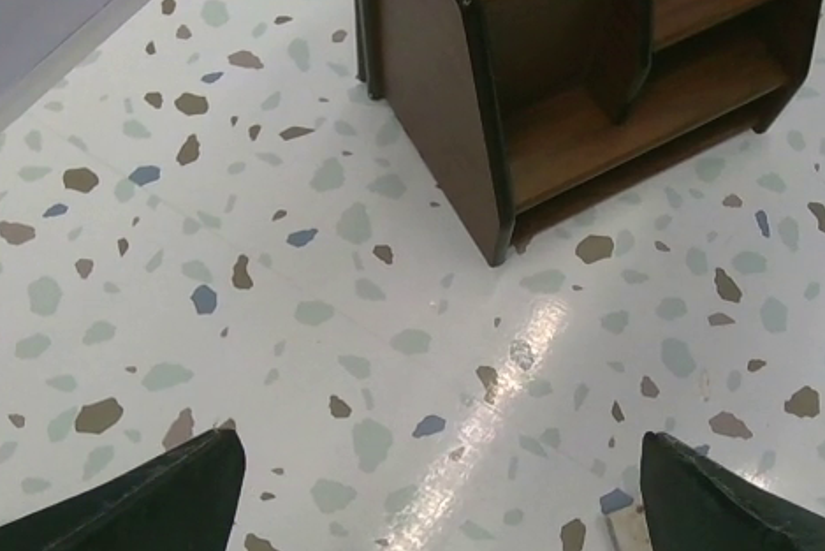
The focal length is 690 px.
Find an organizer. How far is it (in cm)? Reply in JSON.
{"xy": [546, 87], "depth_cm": 32.4}
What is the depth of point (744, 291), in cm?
35.4
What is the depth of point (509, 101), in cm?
31.6
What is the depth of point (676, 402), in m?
0.330
